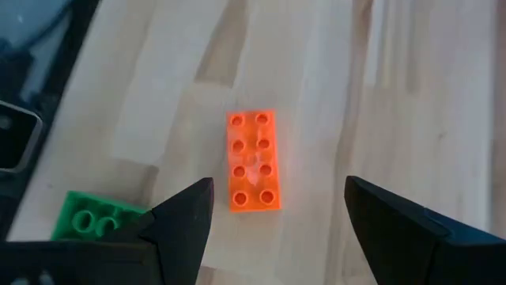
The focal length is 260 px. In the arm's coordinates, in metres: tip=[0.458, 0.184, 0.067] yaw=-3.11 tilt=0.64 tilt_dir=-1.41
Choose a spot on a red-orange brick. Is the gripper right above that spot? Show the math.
Red-orange brick: at (253, 161)
Going straight down, the gripper lands at: (283, 196)
Error right in the picture ≈ -0.018 m
Error up in the picture ≈ 0.021 m
Picture right, in the arm's axes = (cos(yaw), sin(yaw)) = (cos(-3.11), sin(-3.11)) = (-1.000, -0.032)
Picture up, in the arm's axes = (-sin(yaw), cos(yaw)) = (0.032, -1.000)
Move = error right × picture right + error up × picture up = -0.018 × (-1.000, -0.032) + 0.021 × (0.032, -1.000) = (0.019, -0.020) m
Target = tip + move = (0.458, 0.184) + (0.019, -0.020) = (0.477, 0.164) m
Length of the move = √(0.019² + (-0.020)²) = 0.028 m
Lined up (within 0.02 m)? 0.028 ≥ 0.02, so no
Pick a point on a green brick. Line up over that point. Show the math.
Green brick: at (91, 218)
Going straight down, the gripper lands at: (283, 196)
Error right in the picture ≈ -0.120 m
Error up in the picture ≈ -0.015 m
Picture right, in the arm's axes = (cos(yaw), sin(yaw)) = (cos(-3.11), sin(-3.11)) = (-1.000, -0.032)
Picture up, in the arm's axes = (-sin(yaw), cos(yaw)) = (0.032, -1.000)
Move = error right × picture right + error up × picture up = -0.120 × (-1.000, -0.032) + (-0.015) × (0.032, -1.000) = (0.120, 0.019) m
Target = tip + move = (0.458, 0.184) + (0.120, 0.019) = (0.578, 0.203) m
Length of the move = √(0.120² + 0.019²) = 0.121 m
Lined up already (within 0.02 m)? 0.121 ≥ 0.02, so no
